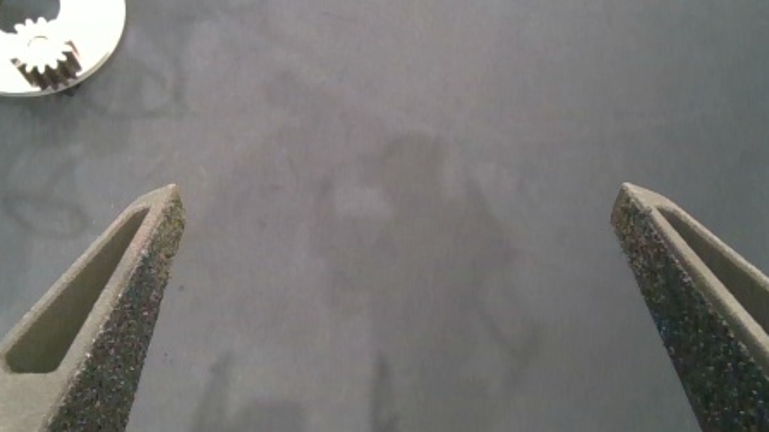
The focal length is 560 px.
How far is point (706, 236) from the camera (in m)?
0.104
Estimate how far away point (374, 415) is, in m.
0.376
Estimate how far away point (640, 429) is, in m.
0.398
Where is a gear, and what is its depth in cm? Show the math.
Position in the image: (47, 62)
Edge pixels: (22, 75), (60, 38)
Size in pixels = sqrt((60 - 22)^2 + (75 - 38)^2) = 53 px
True size ≈ 3.6 cm
Depth = focal length * true size / size in pixels = 560 * 3.6 / 53 = 38.0 cm
